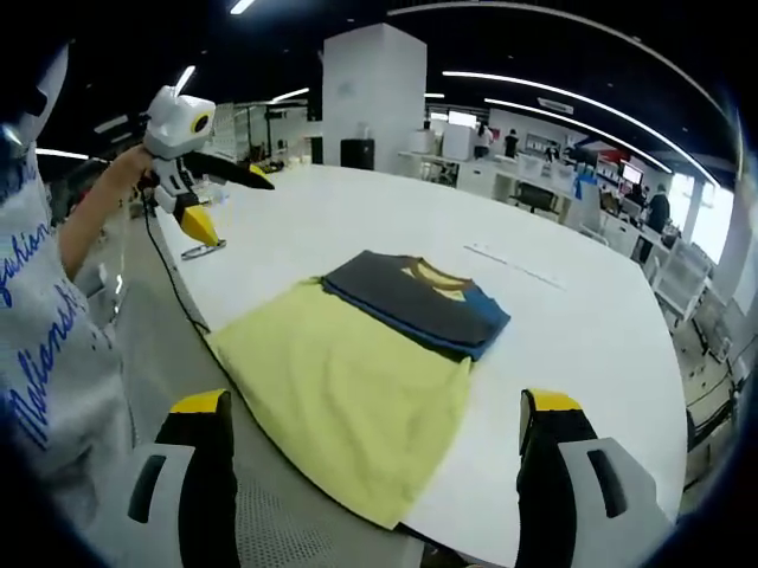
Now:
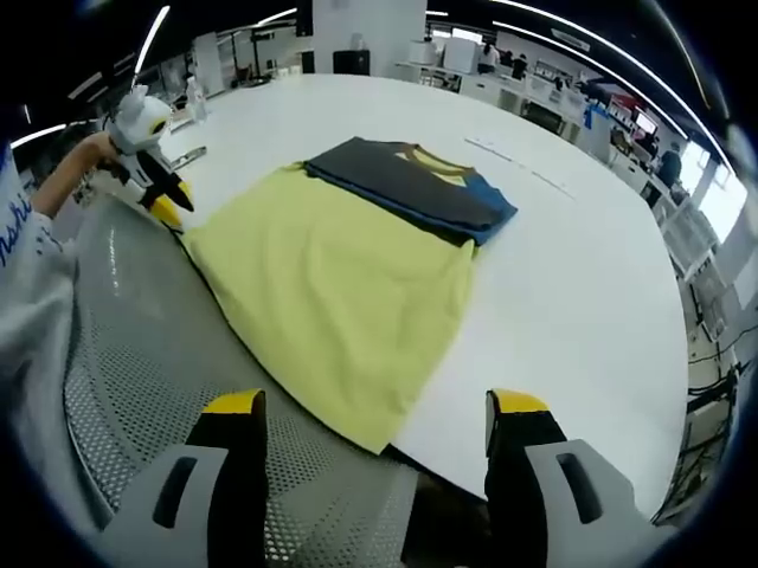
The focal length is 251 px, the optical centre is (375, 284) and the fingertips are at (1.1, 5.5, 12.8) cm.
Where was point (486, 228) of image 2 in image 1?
[481, 344]
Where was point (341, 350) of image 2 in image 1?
[361, 452]
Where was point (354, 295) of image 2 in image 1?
[370, 409]
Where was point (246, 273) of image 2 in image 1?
[274, 385]
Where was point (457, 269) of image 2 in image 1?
[456, 384]
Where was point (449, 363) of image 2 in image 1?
[449, 461]
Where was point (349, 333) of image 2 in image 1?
[367, 439]
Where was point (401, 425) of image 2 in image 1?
[410, 509]
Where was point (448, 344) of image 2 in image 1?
[449, 446]
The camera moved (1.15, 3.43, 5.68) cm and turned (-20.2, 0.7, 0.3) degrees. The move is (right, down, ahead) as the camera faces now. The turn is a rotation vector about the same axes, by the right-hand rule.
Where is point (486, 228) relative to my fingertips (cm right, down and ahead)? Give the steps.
Same point in image 1: (481, 344)
Lens distortion: too large to triangulate
Estimated depth ≈ 28.2 cm
Right of the camera ≈ 13.6 cm
Down from the camera ≈ -6.8 cm
From the fingertips = (right, down, depth) − fingertips = (13.6, -6.8, 28.2) − (1.1, 5.5, 12.8) = (12.5, -12.3, 15.4) cm
Between the fingers? no
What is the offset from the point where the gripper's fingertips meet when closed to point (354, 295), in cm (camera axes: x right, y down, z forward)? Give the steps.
Same point in image 1: (370, 409)
Lens distortion: too large to triangulate
Estimated depth ≈ 24.3 cm
Right of the camera = (x − centre x) × depth / focal length = (354 − 375) × 24.3 / 251 = -2.0 cm
Down from the camera = (y − centre y) × depth / focal length = (295 − 284) × 24.3 / 251 = 1.1 cm
From the fingertips = (right, down, depth) − fingertips = (-2.0, 1.1, 24.3) − (1.1, 5.5, 12.8) = (-3.1, -4.4, 11.5) cm
Between the fingers? no
